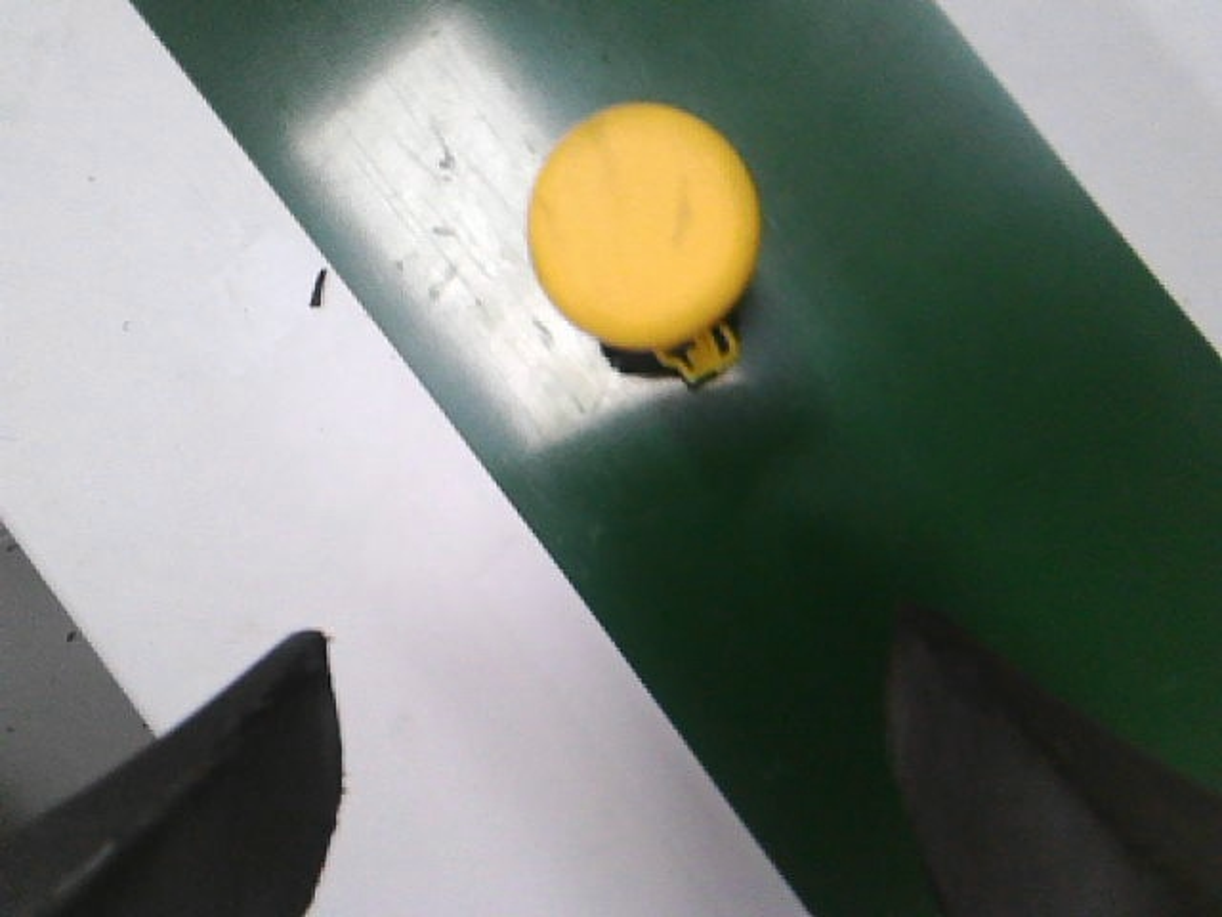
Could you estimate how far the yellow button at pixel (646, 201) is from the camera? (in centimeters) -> 15.6 cm
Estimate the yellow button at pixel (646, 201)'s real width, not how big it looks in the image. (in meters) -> 0.039 m
